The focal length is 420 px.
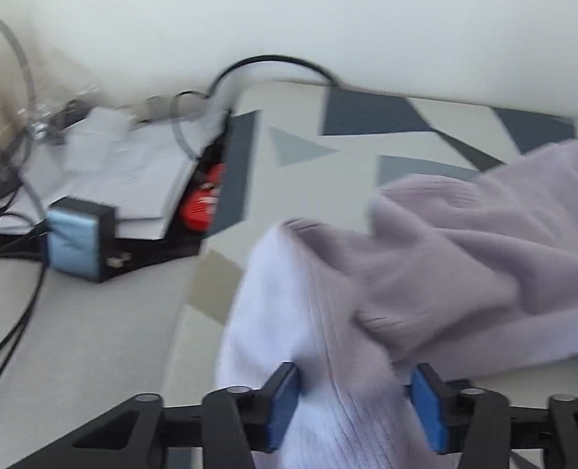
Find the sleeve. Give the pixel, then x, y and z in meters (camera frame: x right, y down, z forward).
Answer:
[331,353], at (0.014, 0.039, 0.135)

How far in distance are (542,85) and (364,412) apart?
43.0 cm

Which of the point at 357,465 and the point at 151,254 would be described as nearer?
the point at 357,465

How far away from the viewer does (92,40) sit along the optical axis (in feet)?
1.284

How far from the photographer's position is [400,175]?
0.331 metres

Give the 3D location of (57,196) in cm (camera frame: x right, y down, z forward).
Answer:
(-22.4, -4.0, 35.7)

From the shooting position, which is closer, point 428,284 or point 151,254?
point 428,284

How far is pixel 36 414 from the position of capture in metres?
0.195

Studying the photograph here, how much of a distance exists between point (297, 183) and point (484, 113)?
22.4 centimetres

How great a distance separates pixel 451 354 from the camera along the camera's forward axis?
0.618 ft

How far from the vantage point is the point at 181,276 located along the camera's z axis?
295mm

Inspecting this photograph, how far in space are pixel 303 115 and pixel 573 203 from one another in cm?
25.4

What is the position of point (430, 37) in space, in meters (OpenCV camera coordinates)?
(0.134, -0.203, 0.373)

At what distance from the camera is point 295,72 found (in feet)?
1.361

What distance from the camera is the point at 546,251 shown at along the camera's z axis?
20.8 cm

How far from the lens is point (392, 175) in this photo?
0.332 m

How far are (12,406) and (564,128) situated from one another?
21.59 inches

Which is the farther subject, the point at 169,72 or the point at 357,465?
the point at 169,72
